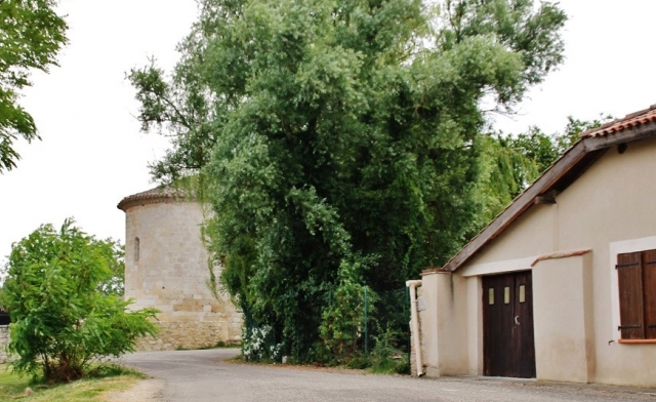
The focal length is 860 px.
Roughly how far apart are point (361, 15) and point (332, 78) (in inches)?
127

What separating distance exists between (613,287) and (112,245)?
1175 cm

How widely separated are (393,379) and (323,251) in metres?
7.04

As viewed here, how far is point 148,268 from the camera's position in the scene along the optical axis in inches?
1737

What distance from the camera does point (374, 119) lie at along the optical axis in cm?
2307

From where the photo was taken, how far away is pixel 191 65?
27100 millimetres

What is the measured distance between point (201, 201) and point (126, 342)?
8248 millimetres

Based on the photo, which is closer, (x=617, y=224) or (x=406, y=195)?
(x=617, y=224)

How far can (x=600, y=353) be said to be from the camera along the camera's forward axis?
14.5 meters

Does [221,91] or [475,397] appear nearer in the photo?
[475,397]

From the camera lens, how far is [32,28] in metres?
17.7

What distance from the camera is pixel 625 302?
14.1 meters

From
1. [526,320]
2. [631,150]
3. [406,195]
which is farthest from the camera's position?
[406,195]

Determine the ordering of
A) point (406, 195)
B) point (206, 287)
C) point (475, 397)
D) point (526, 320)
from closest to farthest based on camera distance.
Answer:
point (475, 397) < point (526, 320) < point (406, 195) < point (206, 287)

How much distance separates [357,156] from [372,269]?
3.21 meters

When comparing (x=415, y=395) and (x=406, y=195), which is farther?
(x=406, y=195)

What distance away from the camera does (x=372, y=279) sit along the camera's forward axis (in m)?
24.3

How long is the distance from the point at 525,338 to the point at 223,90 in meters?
11.9

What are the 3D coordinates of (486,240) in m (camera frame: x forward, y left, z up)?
(17.40, -3.20, -0.80)

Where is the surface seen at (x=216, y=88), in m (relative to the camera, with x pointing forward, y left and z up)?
(24.60, 3.15, 3.18)

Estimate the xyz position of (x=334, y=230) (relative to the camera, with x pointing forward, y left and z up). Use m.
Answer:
(22.18, -0.17, -0.75)

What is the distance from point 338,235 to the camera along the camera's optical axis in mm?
22181

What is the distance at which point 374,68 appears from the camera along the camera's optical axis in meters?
23.4
